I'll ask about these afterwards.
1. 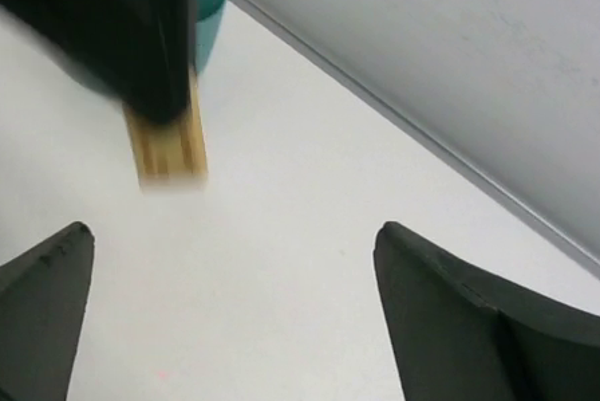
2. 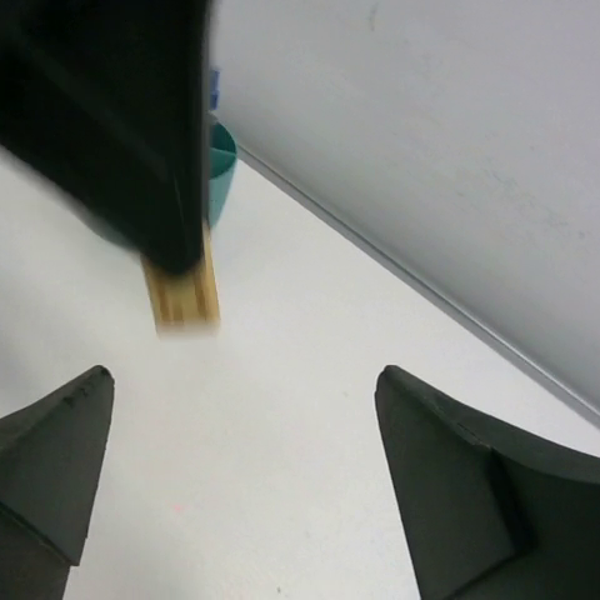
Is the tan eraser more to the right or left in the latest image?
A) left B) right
A
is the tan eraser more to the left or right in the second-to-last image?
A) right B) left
B
